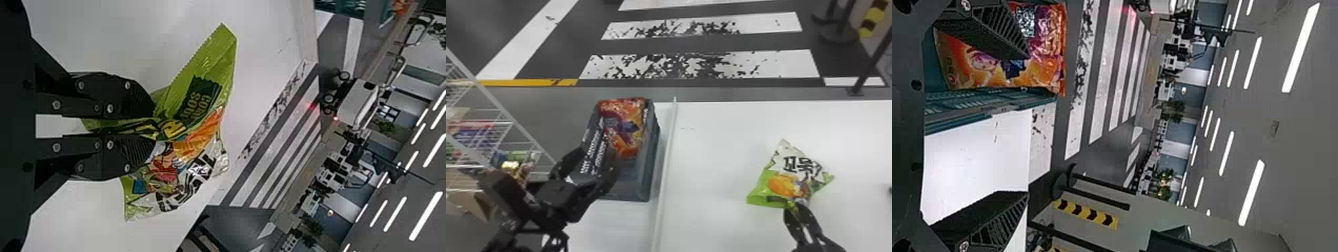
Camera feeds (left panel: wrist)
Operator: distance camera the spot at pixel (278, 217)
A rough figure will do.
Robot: Around 6.1 m.
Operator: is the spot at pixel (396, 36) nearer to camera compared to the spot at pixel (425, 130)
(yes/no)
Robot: Yes.
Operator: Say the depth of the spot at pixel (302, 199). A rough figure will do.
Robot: Around 8.5 m.
